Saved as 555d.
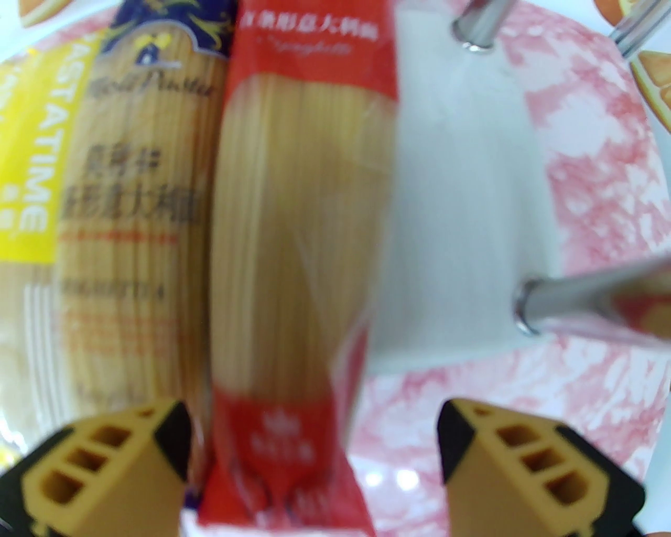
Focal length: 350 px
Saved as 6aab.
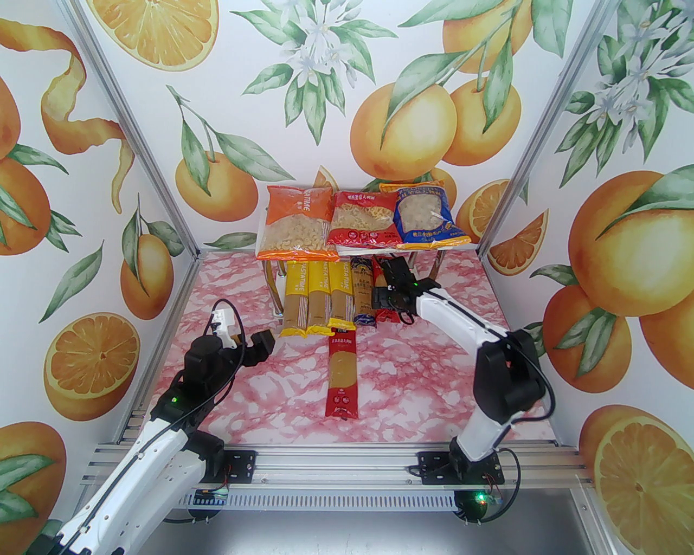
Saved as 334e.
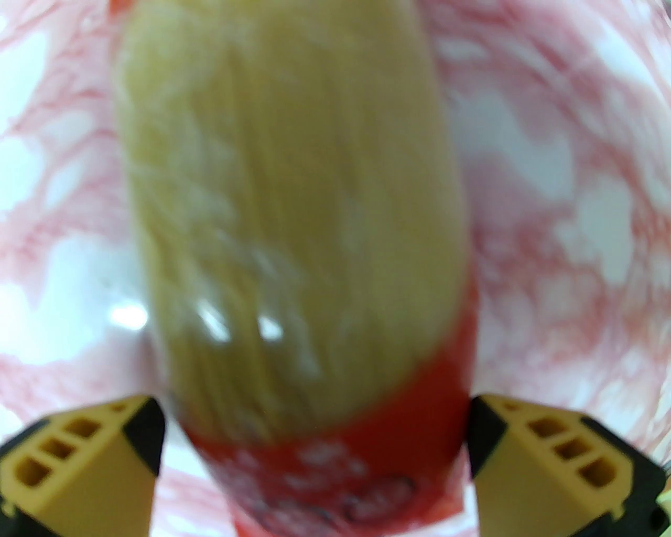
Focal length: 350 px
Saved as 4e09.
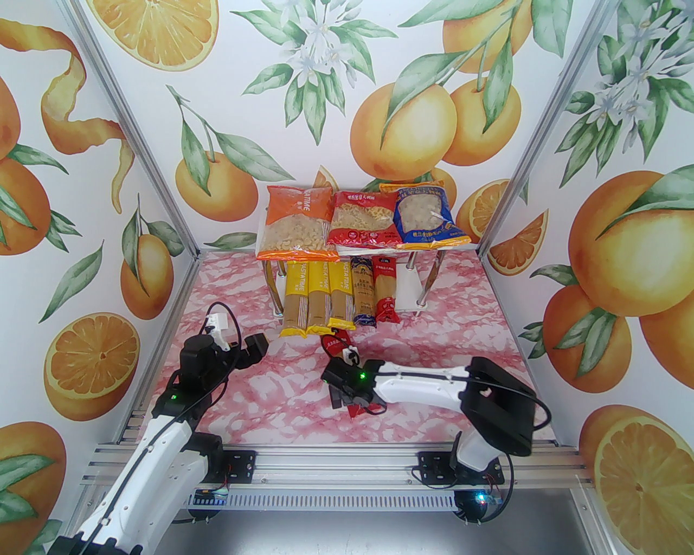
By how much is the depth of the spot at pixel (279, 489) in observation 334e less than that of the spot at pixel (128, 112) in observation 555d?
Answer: 0.049 metres.
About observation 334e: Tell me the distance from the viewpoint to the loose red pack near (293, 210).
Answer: 0.063 metres.
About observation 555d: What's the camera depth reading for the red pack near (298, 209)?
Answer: 0.110 metres.
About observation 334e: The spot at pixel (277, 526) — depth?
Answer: 0.078 metres.
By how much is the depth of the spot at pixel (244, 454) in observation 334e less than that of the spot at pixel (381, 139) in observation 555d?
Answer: 0.053 metres.
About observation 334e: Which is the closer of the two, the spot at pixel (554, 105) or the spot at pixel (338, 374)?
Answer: The spot at pixel (338, 374).
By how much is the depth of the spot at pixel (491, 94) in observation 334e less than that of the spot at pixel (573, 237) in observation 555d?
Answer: 0.125 metres.
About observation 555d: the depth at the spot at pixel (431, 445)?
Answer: 0.199 metres.
